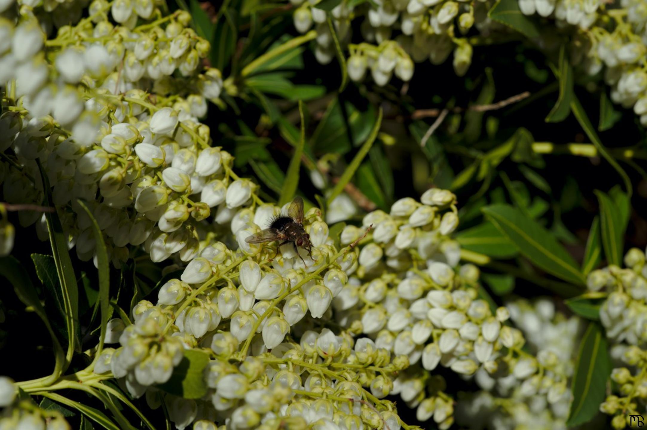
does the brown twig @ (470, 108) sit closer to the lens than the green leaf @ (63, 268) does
no

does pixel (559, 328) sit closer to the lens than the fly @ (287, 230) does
no

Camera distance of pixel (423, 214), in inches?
About 8.3 in.

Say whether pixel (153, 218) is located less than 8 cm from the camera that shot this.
no

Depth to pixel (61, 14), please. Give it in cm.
The camera is 21.8 cm from pixel (61, 14).

